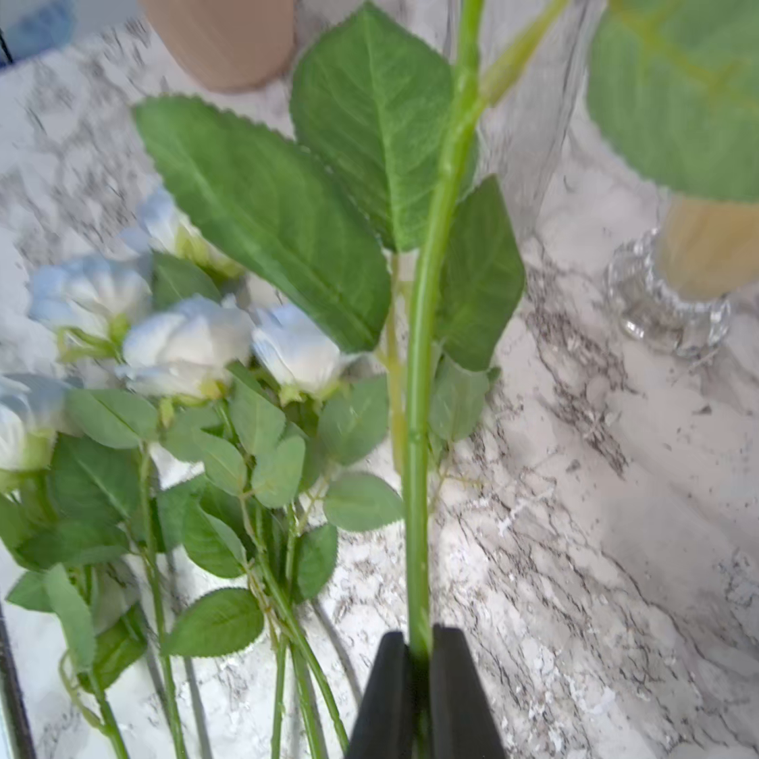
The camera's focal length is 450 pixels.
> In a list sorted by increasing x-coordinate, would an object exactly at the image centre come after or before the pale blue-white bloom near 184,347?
after
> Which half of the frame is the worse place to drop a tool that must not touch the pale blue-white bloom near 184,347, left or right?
left
